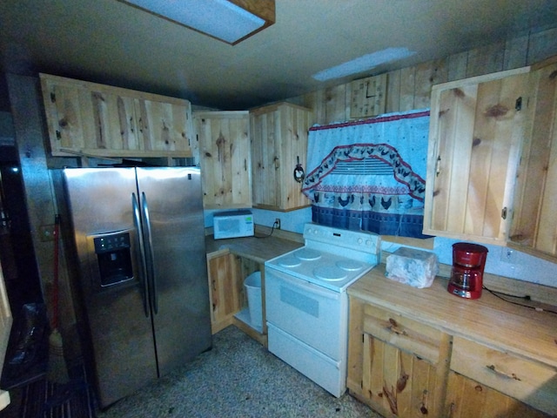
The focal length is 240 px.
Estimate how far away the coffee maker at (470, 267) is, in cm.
144.0
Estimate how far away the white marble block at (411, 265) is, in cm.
164.6
